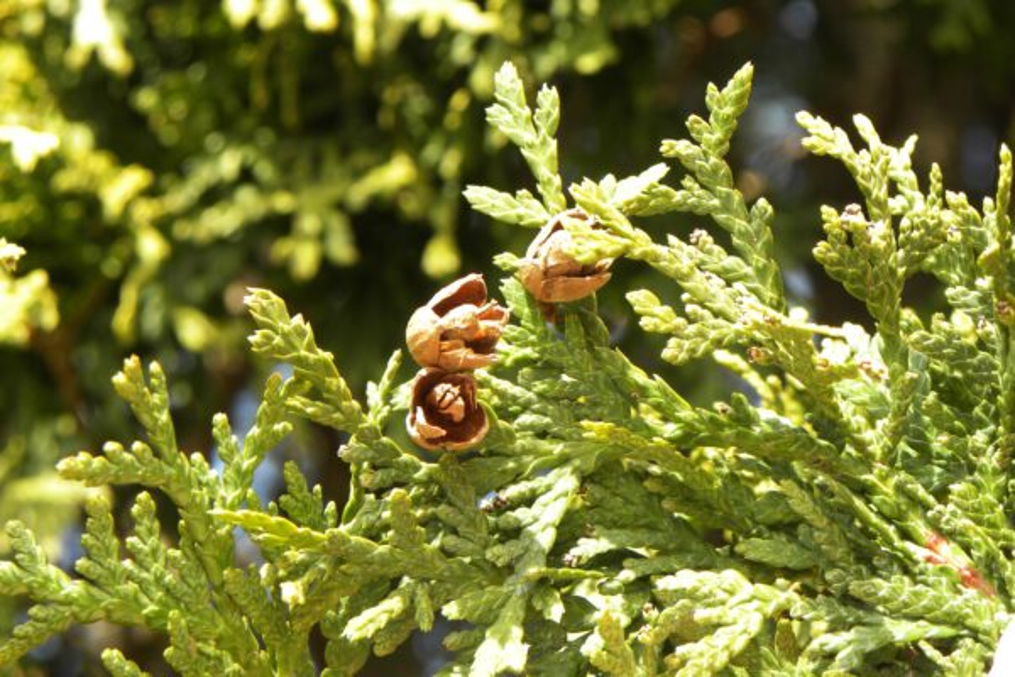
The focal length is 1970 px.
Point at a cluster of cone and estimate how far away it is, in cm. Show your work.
Pixel: (477, 335)
Endpoints: (406, 427), (584, 214)
Size in the image = sqrt((584 - 406)^2 + (427 - 214)^2) = 278 px
Physical size: about 2.5 cm
Distance = focal length * physical size / size in the image = 1970 * 2.5 / 278 = 17.7 cm
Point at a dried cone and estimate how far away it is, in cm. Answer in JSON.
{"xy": [457, 327], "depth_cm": 17.5}
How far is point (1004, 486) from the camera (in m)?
0.183
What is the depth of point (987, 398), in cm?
18.6
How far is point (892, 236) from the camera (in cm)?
18.0
